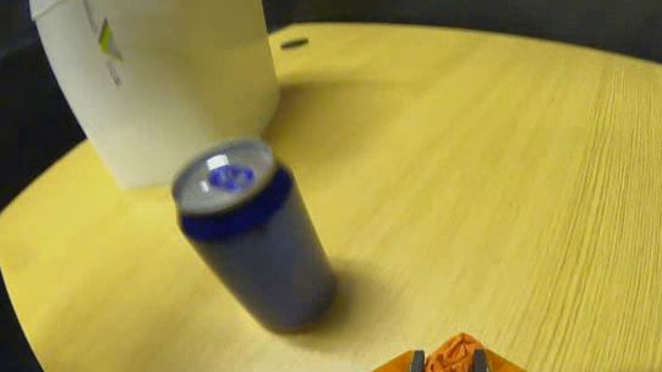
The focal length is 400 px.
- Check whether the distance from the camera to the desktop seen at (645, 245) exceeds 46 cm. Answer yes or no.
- No.
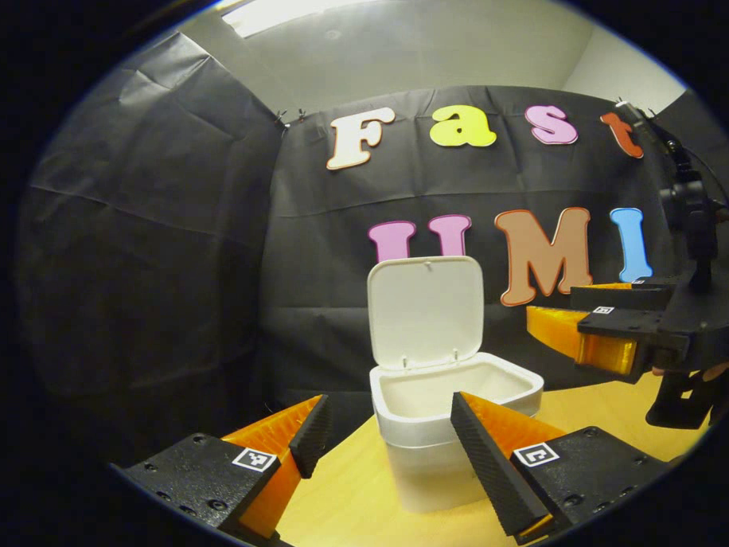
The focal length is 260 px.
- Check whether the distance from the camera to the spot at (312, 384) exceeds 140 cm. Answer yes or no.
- No.
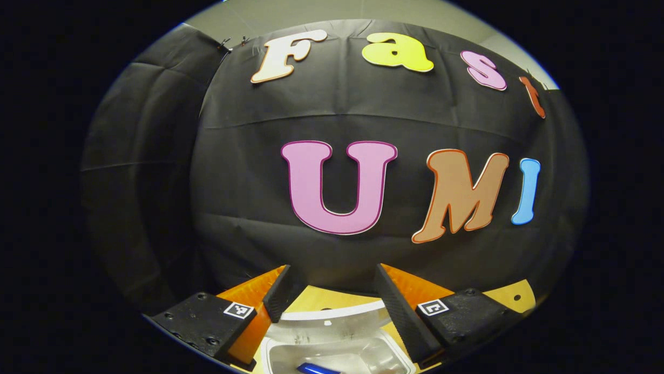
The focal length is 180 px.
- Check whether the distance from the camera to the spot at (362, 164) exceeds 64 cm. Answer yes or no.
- No.
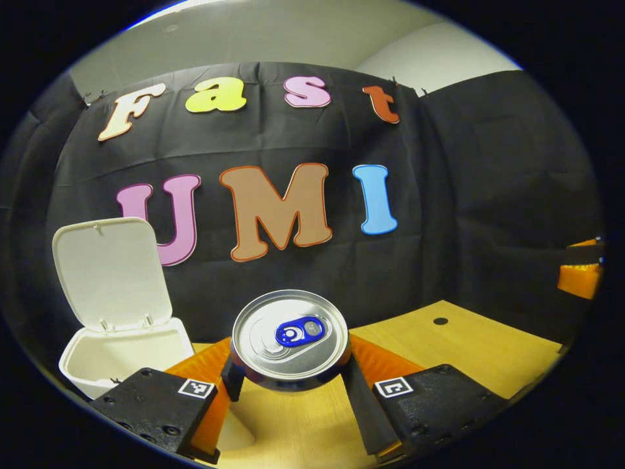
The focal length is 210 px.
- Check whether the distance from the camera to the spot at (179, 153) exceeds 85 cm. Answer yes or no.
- No.
